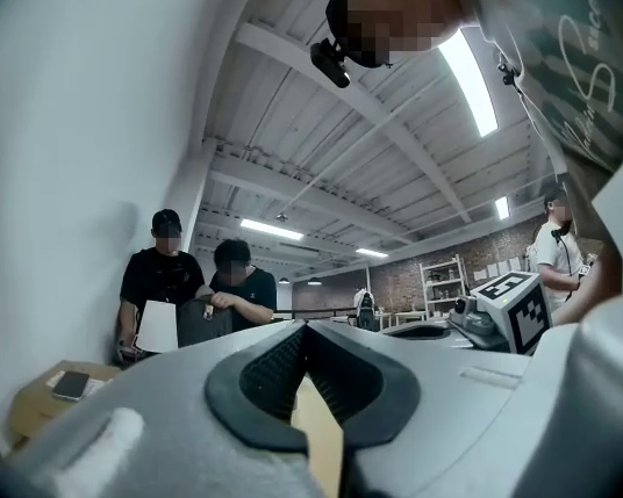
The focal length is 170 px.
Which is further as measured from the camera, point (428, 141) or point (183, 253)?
point (428, 141)

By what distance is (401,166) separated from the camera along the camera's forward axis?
7.933 ft

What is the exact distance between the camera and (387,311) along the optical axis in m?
5.535

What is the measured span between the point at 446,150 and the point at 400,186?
1019 millimetres

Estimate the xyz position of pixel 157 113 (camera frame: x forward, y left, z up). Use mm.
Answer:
(560, 782, 692)

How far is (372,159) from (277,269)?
14.029 ft

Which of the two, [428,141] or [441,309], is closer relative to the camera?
[428,141]

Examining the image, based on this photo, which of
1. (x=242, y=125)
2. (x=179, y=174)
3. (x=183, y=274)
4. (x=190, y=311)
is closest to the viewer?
(x=190, y=311)

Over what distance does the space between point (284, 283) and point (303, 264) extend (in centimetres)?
108.4

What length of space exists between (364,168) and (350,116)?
3.193 ft

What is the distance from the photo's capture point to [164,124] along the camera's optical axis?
0.701 meters

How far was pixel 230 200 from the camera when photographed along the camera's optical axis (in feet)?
10.892

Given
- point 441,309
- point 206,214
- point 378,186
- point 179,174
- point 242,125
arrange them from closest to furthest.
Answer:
point 179,174 → point 242,125 → point 378,186 → point 206,214 → point 441,309

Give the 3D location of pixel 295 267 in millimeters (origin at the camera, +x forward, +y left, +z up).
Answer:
(5700, 509, -612)

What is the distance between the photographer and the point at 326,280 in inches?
237.25

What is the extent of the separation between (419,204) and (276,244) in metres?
3.771

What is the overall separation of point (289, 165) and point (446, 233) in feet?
15.252

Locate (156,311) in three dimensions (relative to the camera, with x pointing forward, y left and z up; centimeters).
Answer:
(50.3, 57.3, -24.3)

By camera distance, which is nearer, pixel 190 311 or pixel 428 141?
pixel 190 311

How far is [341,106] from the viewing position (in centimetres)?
155.5

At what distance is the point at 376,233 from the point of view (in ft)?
16.185

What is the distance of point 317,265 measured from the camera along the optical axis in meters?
5.542

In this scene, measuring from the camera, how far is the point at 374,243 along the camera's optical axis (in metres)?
5.252
